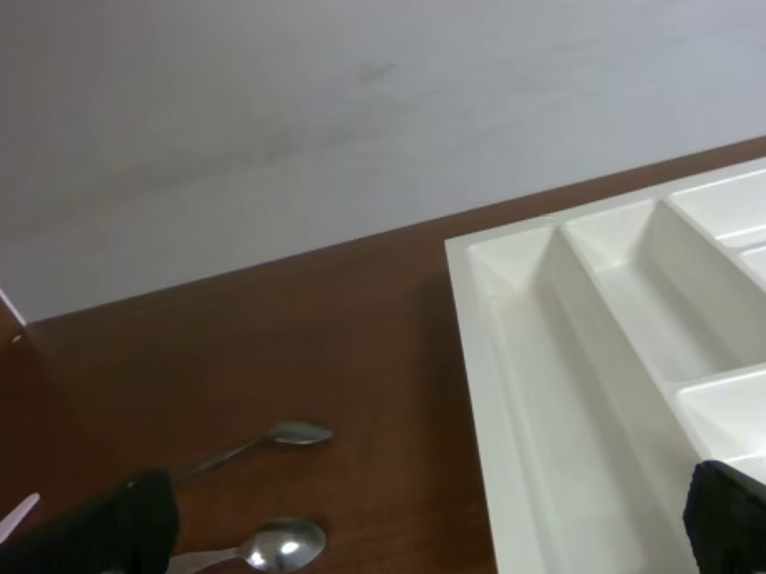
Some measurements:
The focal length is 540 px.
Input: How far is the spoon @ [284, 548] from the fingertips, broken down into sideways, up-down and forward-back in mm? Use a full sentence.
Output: The spoon @ [284, 548] is 79 mm to the left, 167 mm down and 125 mm forward.
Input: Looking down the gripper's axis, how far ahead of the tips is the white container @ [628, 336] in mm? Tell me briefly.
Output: 188 mm in the pointing direction.
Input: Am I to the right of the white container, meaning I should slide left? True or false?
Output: false
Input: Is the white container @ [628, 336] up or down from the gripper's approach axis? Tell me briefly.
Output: The gripper should go down.
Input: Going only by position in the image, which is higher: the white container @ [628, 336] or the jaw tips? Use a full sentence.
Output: The white container @ [628, 336] is higher in the image.
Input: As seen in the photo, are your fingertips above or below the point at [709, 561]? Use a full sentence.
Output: The fingertips appear above the point at [709, 561] in the photo.
